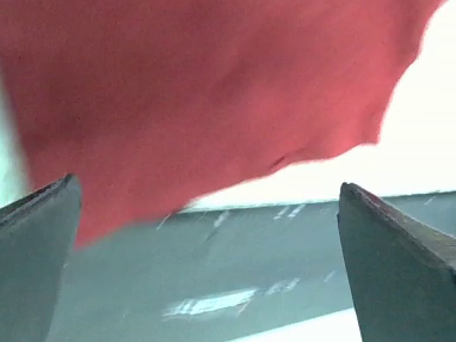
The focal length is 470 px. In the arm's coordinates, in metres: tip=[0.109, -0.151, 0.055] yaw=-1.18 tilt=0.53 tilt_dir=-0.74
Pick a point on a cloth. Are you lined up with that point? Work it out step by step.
Cloth: at (208, 12)
Spot straight below the gripper: (151, 107)
Gap right in the picture ≈ 0.025 m
Gap up in the picture ≈ 0.035 m
Picture right, in the arm's axes = (cos(yaw), sin(yaw)) = (cos(-1.18), sin(-1.18)) = (0.381, -0.925)
Picture up, in the arm's axes = (-sin(yaw), cos(yaw)) = (0.925, 0.381)
Move = gap right × picture right + gap up × picture up = 0.025 × (0.381, -0.925) + 0.035 × (0.925, 0.381) = (0.042, -0.010) m
Goal = tip + move = (0.109, -0.151) + (0.042, -0.010) = (0.151, -0.161) m
Length of the move = √(0.042² + (-0.010)²) = 0.043 m
Lined up (within 0.02 m)? 0.043 ≥ 0.02, so no
